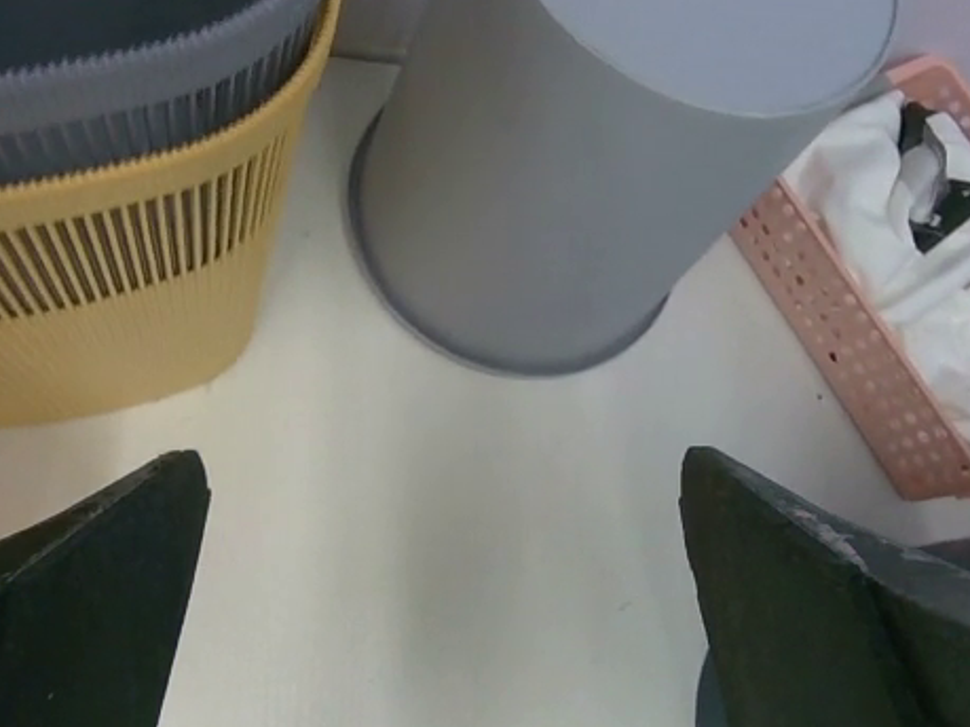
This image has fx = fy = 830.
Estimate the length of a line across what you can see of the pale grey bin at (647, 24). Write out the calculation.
Physical size ≈ 18.3 cm
Opposite edges: (429, 11), (780, 168)
Size in the image = sqrt((780 - 429)^2 + (168 - 11)^2) = 385 px
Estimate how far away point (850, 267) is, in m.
0.56
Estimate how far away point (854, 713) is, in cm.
8.5
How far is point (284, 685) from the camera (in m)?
0.46
